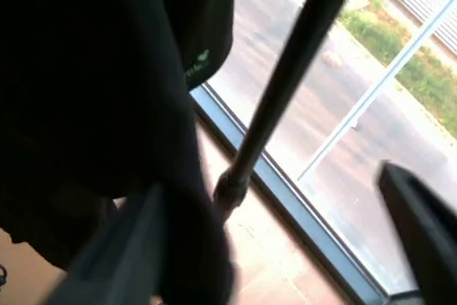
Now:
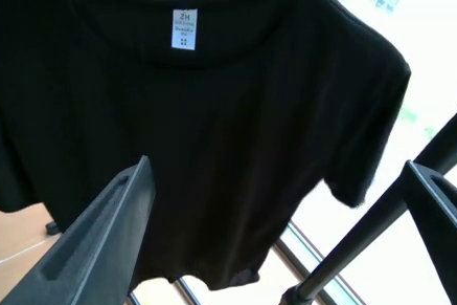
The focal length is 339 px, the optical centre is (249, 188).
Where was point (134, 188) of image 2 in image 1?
moved
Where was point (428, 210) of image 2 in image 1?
on the gripper
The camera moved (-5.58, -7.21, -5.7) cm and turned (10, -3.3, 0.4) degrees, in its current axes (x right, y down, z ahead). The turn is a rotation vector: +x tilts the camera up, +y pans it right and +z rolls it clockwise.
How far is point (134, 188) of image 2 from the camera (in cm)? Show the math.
Same point in image 1: it moved, so can't triangulate
Depth ≈ 12.3 cm
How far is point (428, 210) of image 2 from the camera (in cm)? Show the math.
Same point in image 1: it moves with the camera, so can't triangulate
Depth ≈ 12.6 cm
